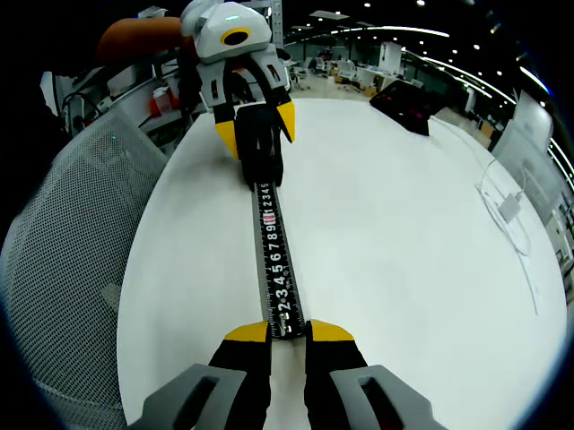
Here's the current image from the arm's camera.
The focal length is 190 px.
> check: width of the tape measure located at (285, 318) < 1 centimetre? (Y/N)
N
